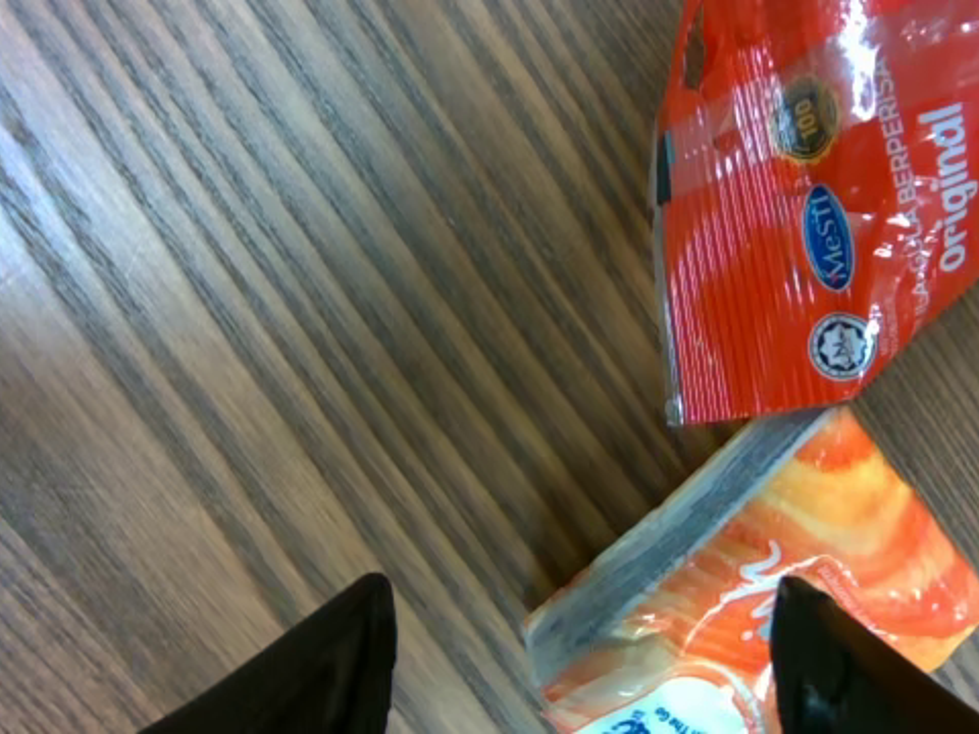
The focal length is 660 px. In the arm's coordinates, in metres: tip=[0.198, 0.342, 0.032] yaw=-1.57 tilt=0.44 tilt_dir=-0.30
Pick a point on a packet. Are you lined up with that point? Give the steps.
Packet: at (886, 129)
Where the gripper would land: (554, 528)
Error right in the picture ≈ 0.042 m
Error up in the picture ≈ 0.068 m
Picture right, in the arm's axes = (cos(yaw), sin(yaw)) = (cos(-1.57), sin(-1.57)) = (0.001, -1.000)
Picture up, in the arm's axes = (-sin(yaw), cos(yaw)) = (1.000, 0.001)
Move = error right · picture right + error up · picture up = 0.042 · (0.001, -1.000) + 0.068 · (1.000, 0.001) = (0.068, -0.042) m
Target = tip + move = (0.198, 0.342) + (0.068, -0.042) = (0.266, 0.300) m
Distance to move = √(0.068² + (-0.042)²) = 0.080 m
Lined up (within 0.02 m)? 0.080 ≥ 0.02, so no
